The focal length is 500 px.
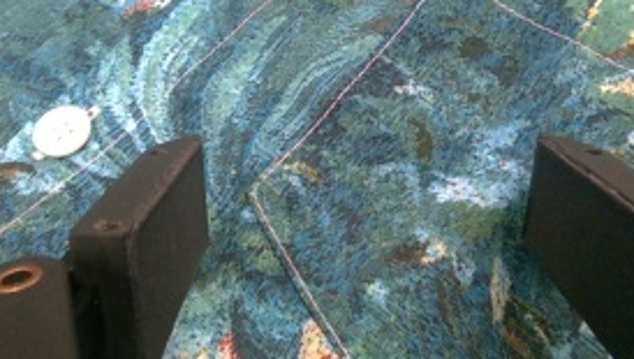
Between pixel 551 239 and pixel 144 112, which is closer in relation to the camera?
pixel 551 239

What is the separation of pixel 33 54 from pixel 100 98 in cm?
2.2

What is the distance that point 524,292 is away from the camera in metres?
0.095

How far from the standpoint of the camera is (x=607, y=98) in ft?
0.349

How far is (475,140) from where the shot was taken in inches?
4.15

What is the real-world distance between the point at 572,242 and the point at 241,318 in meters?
0.058

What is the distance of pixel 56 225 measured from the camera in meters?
0.103

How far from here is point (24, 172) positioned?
0.355ft

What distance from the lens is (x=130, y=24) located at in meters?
0.122

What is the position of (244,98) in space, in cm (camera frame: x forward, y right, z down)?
(11.4, -1.7, -1.9)

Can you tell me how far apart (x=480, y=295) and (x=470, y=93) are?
0.044 meters

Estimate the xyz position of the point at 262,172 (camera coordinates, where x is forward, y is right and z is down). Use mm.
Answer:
(106, -11, -2)

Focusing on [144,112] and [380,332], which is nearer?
[380,332]

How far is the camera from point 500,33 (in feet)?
0.376

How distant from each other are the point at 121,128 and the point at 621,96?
109 mm

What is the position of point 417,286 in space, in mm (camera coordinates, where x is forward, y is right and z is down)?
(95, 19, 20)

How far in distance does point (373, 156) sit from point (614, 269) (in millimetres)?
50

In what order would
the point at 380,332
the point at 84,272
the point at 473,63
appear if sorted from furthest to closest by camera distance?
the point at 473,63 → the point at 380,332 → the point at 84,272

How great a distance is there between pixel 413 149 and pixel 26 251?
3.18 inches

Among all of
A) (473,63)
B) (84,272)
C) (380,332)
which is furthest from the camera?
(473,63)

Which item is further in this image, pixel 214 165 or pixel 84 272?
pixel 214 165

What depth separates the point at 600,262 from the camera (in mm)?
71

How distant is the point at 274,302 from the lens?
3.75 inches
